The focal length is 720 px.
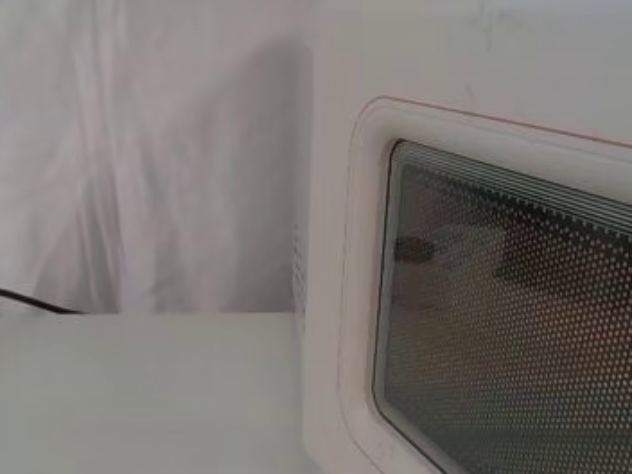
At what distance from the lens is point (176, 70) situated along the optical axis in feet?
2.092

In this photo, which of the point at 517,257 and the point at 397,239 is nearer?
the point at 517,257

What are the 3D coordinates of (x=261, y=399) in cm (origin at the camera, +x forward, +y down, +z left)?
(47.8, 11.1, 3.7)

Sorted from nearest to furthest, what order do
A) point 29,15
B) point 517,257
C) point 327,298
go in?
1. point 517,257
2. point 327,298
3. point 29,15

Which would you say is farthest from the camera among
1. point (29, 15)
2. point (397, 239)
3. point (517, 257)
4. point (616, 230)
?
point (29, 15)

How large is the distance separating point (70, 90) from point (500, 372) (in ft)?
1.654

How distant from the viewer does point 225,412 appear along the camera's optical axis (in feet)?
1.508

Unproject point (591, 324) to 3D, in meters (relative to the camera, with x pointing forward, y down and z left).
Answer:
(0.209, 0.026, -0.082)

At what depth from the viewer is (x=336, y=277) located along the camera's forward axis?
34.5 centimetres

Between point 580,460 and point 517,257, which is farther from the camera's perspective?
point 517,257

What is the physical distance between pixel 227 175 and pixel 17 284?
0.226m

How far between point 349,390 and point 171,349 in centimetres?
24.1

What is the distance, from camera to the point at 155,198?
0.665 metres

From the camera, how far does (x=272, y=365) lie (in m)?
0.529

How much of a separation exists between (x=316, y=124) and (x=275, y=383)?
23.0cm

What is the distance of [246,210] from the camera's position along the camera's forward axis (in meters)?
0.676

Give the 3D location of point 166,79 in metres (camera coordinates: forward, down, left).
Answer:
(0.638, -0.136, 0.131)

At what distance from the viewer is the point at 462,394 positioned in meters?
0.271

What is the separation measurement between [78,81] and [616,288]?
541mm

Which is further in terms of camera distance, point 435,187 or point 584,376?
point 435,187

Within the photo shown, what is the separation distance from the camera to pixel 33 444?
414 mm

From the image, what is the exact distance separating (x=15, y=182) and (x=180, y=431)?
1.087ft

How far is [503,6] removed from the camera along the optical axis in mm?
225
